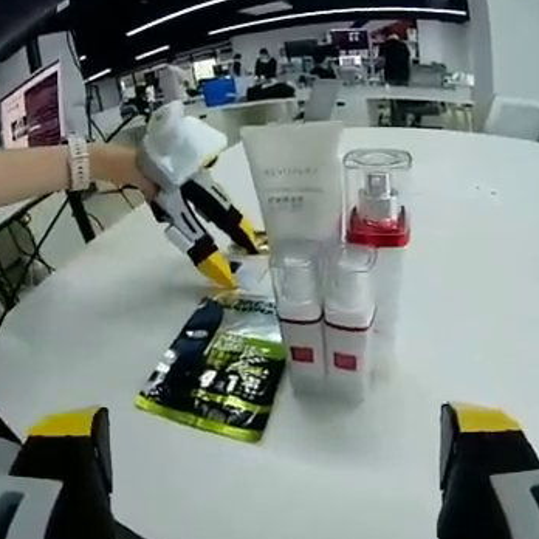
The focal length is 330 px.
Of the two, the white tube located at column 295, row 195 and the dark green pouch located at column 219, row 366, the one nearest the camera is the white tube.
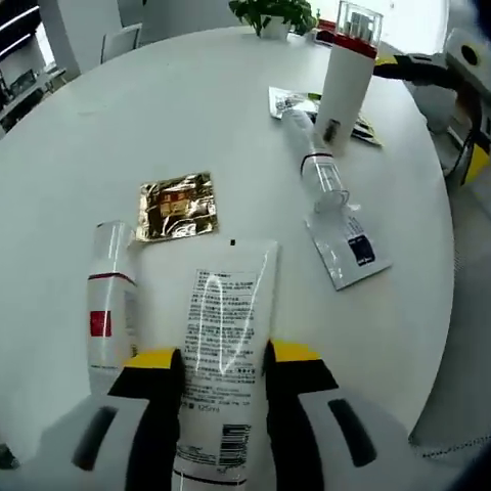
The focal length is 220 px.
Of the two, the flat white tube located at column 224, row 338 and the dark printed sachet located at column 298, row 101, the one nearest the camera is the flat white tube.
